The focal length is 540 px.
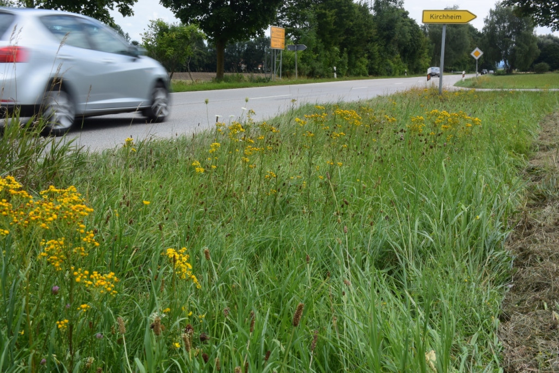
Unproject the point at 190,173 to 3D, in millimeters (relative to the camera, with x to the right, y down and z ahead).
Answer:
(-720, -106, 4348)

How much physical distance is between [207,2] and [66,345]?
98.8 feet

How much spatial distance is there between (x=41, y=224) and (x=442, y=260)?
2.06 meters

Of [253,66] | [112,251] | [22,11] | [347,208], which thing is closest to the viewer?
[112,251]

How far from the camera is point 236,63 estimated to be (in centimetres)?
4678

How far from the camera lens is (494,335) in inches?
96.0

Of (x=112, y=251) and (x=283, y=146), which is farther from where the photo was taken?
(x=283, y=146)

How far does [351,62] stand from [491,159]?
2005 inches

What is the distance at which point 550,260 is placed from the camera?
120 inches

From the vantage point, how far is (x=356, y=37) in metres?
55.0

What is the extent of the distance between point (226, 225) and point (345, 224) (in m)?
0.73

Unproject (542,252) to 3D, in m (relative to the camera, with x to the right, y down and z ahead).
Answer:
(1.54, 0.38, 3.15)

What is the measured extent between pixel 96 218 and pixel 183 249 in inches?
45.8

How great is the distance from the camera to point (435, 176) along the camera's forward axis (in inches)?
163

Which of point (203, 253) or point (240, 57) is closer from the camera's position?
point (203, 253)

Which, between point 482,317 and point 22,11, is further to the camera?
point 22,11

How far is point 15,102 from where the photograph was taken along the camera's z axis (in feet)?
11.3

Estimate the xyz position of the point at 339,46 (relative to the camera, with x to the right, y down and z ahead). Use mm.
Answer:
(5923, -13901, 53094)

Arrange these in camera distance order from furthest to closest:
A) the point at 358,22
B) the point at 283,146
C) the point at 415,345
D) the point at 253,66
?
the point at 358,22
the point at 253,66
the point at 283,146
the point at 415,345

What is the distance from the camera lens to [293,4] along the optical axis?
47125 mm

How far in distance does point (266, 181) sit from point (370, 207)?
2.57ft

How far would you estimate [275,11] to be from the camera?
30.5 meters

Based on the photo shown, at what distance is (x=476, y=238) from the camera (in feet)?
11.1
